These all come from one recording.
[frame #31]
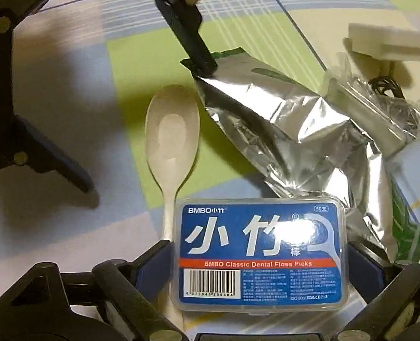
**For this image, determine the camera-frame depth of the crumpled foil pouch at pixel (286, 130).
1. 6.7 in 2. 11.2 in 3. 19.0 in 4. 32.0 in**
1. 6.7 in

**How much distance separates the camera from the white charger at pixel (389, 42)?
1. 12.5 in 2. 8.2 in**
2. 8.2 in

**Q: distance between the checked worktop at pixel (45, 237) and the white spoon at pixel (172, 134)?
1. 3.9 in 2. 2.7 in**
1. 3.9 in

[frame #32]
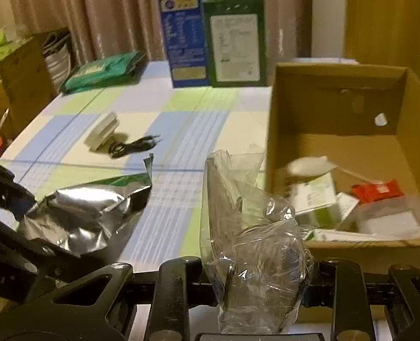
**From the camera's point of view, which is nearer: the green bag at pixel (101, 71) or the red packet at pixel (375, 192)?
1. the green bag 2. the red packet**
2. the red packet

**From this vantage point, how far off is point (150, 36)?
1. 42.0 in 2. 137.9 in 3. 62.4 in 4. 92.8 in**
3. 62.4 in

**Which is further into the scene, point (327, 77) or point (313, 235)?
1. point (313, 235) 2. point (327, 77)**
2. point (327, 77)

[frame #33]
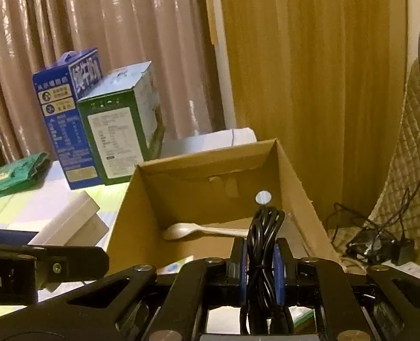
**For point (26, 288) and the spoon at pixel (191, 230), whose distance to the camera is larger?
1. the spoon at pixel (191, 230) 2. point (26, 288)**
1. the spoon at pixel (191, 230)

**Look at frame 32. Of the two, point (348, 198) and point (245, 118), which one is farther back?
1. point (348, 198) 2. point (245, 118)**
2. point (245, 118)

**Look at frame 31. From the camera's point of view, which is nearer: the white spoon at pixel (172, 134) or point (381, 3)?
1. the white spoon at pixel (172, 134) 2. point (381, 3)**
1. the white spoon at pixel (172, 134)

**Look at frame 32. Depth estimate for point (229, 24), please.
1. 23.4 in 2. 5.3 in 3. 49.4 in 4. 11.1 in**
1. 23.4 in

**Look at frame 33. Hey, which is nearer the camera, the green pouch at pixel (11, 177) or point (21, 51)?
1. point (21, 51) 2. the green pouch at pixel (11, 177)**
2. the green pouch at pixel (11, 177)

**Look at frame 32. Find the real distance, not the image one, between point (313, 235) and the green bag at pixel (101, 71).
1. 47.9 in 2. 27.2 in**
2. 27.2 in

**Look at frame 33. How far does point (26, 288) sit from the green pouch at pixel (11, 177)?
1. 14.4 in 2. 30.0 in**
2. 30.0 in

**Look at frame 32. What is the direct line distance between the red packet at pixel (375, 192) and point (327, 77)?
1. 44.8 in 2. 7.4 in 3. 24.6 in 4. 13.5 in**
2. 7.4 in

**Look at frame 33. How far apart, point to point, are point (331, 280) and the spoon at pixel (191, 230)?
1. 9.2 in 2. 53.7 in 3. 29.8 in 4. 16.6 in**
4. 16.6 in

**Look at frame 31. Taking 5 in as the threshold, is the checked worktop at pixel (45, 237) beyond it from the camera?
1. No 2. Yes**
2. Yes

